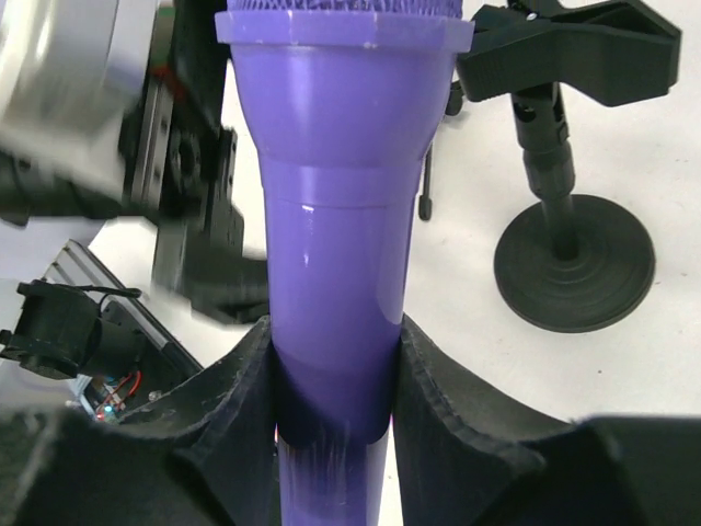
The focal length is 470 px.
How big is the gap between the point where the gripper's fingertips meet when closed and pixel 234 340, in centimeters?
36.2

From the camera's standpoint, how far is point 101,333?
1.604 feet

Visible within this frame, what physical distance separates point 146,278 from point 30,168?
0.445 meters

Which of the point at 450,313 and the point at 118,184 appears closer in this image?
the point at 118,184

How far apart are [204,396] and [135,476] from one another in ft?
0.124

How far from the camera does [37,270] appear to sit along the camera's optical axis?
73.7cm

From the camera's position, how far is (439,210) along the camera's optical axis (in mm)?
438

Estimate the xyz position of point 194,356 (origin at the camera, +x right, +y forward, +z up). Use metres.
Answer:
(-0.168, 0.504, -0.101)

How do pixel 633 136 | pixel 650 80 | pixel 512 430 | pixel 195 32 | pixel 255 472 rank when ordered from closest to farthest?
pixel 512 430
pixel 255 472
pixel 650 80
pixel 195 32
pixel 633 136

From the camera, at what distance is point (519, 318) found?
36.1 centimetres

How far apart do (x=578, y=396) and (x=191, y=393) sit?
0.304 meters

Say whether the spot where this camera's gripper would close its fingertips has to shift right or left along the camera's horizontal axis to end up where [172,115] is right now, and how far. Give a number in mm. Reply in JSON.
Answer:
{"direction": "left", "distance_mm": 68}

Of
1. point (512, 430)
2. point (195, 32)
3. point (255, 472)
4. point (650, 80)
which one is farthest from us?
point (195, 32)

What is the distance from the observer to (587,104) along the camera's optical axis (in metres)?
0.414

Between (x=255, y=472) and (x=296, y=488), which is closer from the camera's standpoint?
(x=255, y=472)

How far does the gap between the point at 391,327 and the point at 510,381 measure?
0.860 feet

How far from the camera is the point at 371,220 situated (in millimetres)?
98

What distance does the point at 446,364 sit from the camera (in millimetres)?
101

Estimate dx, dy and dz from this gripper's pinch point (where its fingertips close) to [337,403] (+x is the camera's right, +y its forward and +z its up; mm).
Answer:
(1, -33, -15)

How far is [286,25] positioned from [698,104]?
1.356ft

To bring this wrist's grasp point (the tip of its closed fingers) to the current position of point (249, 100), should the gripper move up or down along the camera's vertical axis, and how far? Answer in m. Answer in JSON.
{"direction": "up", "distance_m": 0.051}

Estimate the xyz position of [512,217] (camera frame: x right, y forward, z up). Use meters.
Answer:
(0.136, 0.400, 0.038)

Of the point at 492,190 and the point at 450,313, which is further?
the point at 492,190

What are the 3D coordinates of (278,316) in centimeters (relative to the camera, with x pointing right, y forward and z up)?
(-1.7, 11.3, -1.3)

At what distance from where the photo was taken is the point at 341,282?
0.103 m

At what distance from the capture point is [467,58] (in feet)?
0.621

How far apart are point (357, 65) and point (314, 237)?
1.38 inches
